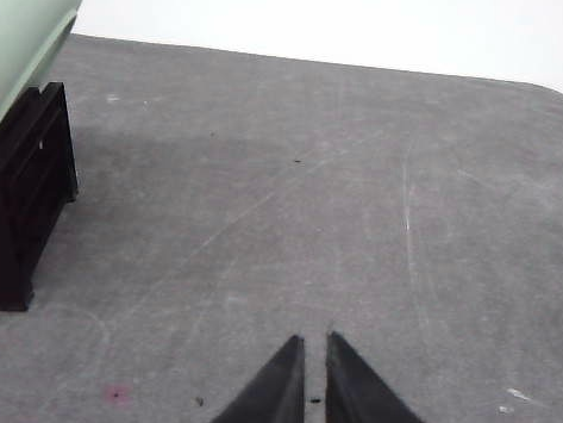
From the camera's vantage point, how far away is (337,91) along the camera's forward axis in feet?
2.024

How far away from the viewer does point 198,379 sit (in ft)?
0.833

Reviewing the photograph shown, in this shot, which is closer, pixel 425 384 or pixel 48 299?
pixel 425 384

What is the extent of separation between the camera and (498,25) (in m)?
0.662

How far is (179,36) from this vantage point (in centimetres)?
67.5

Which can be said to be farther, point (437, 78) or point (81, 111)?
point (437, 78)

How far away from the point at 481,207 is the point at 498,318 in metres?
0.133

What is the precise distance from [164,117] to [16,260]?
0.258 m

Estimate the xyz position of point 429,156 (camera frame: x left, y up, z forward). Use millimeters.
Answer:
(-136, 51, 491)

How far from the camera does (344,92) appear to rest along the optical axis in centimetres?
61.6

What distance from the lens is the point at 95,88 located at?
1.761ft

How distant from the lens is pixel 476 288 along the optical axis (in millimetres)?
331

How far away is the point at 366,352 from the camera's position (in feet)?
0.909

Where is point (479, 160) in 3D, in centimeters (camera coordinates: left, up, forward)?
(-18.5, 4.8, 49.5)

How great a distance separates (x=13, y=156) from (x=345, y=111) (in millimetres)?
369

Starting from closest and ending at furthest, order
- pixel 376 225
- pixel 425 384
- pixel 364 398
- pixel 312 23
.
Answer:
pixel 364 398, pixel 425 384, pixel 376 225, pixel 312 23

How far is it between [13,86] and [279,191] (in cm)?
21.3

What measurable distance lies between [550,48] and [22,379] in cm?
68.7

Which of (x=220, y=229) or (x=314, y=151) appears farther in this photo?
(x=314, y=151)

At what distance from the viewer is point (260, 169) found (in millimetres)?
434

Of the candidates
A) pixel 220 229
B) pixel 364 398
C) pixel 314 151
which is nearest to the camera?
pixel 364 398

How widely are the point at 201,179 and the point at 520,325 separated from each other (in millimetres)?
243

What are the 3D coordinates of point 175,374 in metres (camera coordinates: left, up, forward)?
(0.049, -0.076, 0.255)
